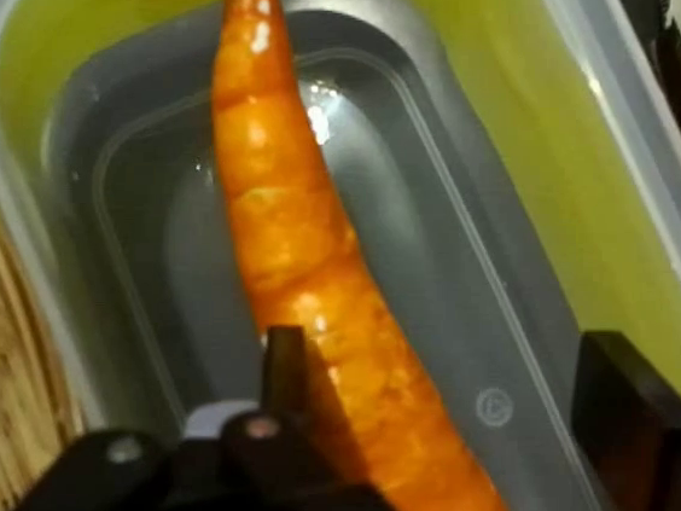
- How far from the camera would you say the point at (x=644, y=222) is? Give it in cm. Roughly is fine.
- Roughly 17 centimeters
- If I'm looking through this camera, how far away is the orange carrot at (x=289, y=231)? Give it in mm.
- Roughly 170 millimeters
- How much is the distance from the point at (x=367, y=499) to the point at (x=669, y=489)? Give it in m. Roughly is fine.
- Roughly 0.06 meters
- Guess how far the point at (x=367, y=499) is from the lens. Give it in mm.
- Roughly 100 millimeters
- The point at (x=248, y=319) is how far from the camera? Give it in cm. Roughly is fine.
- Roughly 21 centimeters
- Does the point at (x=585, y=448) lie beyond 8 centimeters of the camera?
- Yes
